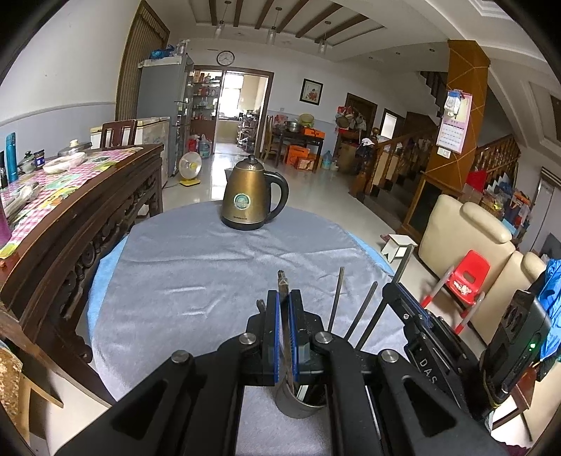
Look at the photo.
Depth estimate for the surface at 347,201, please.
3088 mm

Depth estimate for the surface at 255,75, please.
3617 mm

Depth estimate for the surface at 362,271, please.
617 mm

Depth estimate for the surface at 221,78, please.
3420 mm

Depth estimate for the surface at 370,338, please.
410 mm

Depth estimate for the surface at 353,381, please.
54 mm

